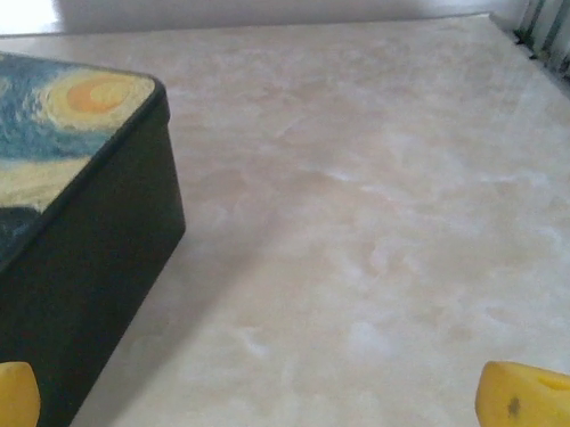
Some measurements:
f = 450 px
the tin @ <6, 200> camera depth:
13.1 centimeters
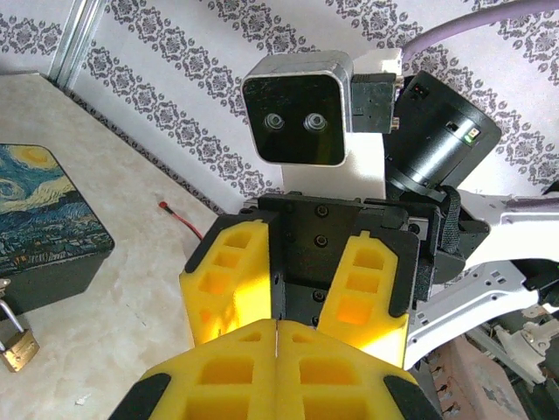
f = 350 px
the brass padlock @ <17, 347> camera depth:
31.8 centimeters
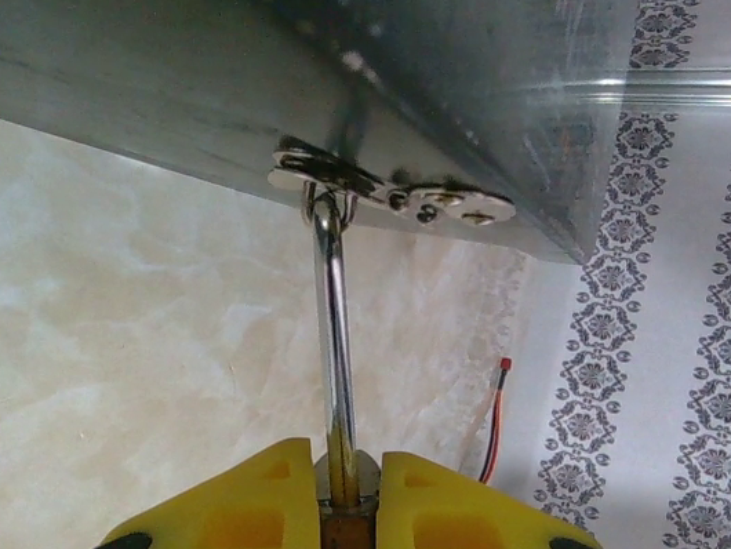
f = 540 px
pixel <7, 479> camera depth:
10.3 centimeters
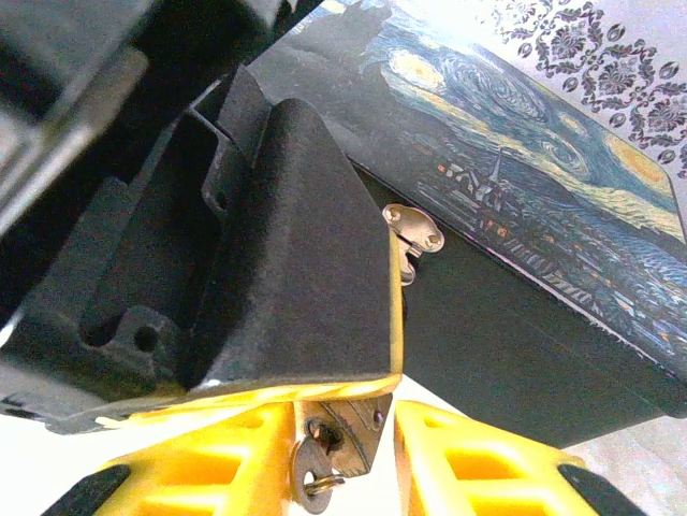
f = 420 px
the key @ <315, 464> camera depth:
9.1 centimeters
